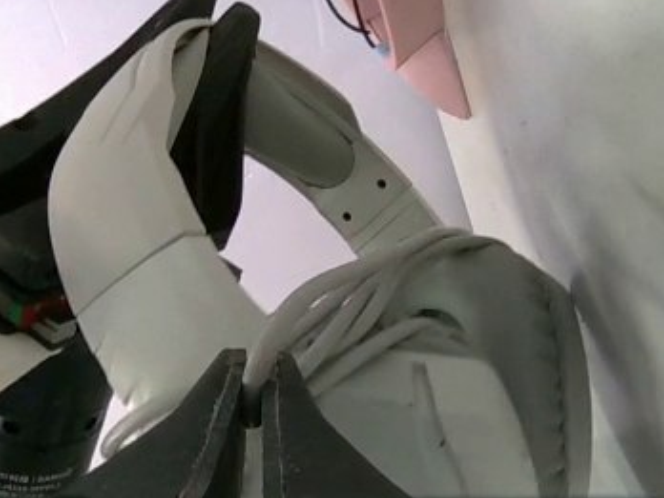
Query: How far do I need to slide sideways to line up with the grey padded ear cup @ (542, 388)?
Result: 70 mm right or so.
